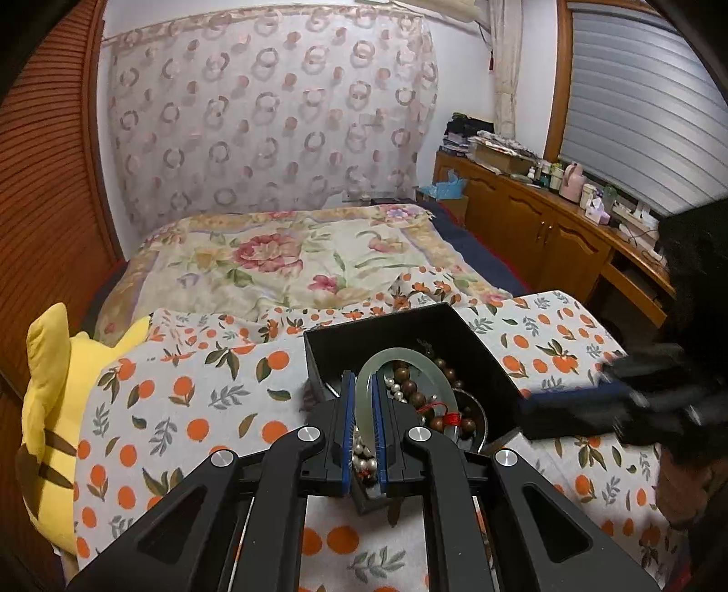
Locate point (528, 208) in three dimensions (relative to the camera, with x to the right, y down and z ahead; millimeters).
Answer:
(925, -571, 1301)

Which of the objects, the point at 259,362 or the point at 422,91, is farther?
the point at 422,91

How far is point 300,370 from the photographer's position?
0.799 ft

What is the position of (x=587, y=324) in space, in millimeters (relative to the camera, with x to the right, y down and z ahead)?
(345, 22, 331)

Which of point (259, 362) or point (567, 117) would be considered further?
point (567, 117)

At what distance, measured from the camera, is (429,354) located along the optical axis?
0.820 feet

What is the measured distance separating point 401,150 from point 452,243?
1.155m

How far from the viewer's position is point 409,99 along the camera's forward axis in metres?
1.564

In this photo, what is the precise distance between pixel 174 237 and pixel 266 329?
71.5cm

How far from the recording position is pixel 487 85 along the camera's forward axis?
1.573 meters

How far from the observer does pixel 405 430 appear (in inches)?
3.34

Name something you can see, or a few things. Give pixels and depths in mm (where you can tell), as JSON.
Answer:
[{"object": "black box", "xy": [391, 328], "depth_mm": 230}, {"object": "pale green bangle", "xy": [401, 360]}, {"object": "orange-print cloth", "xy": [182, 400], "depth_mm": 201}]

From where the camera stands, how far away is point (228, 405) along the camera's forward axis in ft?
0.680

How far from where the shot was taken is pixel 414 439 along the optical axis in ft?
0.251

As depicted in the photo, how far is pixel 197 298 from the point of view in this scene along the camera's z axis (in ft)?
2.343

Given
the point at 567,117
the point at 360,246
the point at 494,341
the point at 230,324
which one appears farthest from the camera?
the point at 567,117

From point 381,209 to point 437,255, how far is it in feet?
1.547

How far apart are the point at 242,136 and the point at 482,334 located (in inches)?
73.09
